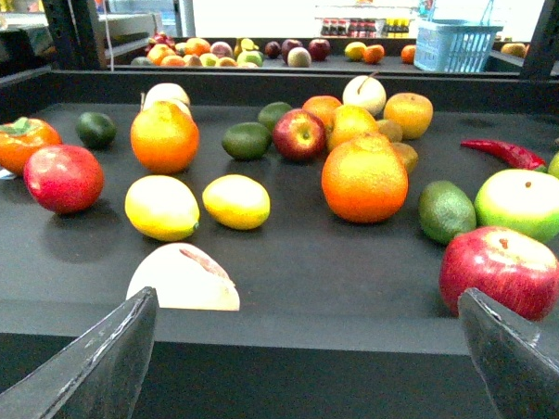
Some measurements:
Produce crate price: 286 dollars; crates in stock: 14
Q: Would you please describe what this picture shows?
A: Various fruits and vegetables, in red, orange, yellow and green, are spread out on a dark display, with more produce and a light blue basket in the background and two gripper fingertips at the bottom edge.
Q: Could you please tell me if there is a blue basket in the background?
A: Yes, there is.
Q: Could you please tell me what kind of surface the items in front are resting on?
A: A dark tray-like display surface
Q: Please tell me whether the red apple at (65, 177) or the spot at (86, 128) is farther from the camera.
A: the spot at (86, 128)
Q: From the camera's point of view, is the lemon at (162, 206) more than 200mm away? Answer yes or no.
A: yes
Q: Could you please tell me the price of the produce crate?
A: 286 dollars
Q: Depth to the shelf at (349, 270), please. [mm]
A: 368mm
